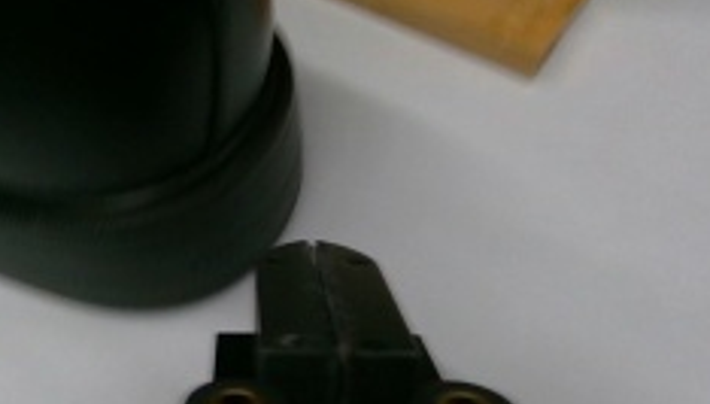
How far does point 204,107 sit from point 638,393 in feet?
0.35

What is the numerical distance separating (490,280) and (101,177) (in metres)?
0.09

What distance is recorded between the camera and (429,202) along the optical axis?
17.2 cm

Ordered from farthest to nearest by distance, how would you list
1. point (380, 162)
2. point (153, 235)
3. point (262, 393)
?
point (380, 162), point (153, 235), point (262, 393)

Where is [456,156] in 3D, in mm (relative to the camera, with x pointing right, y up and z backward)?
(26, 12, -182)

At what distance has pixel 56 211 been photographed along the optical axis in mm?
117

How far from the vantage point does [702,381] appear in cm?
15.0

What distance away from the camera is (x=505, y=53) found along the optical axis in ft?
0.66

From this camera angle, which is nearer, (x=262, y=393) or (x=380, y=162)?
(x=262, y=393)

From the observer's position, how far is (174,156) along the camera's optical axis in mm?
117

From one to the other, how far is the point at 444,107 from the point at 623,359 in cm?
8.0

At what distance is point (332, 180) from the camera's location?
173 millimetres

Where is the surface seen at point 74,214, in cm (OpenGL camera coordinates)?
(-5.2, -0.2, -11.7)

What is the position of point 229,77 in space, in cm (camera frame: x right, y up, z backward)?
(-2.2, 2.2, -11.5)

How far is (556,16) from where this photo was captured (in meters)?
0.21

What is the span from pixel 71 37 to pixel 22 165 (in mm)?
30

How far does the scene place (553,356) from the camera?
15.0 centimetres

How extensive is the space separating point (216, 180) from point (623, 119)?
120 mm

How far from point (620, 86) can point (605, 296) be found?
0.07 meters

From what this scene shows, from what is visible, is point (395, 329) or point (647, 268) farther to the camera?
point (647, 268)

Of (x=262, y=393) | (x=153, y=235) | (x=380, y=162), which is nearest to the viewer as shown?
(x=262, y=393)

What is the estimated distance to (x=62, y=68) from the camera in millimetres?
93
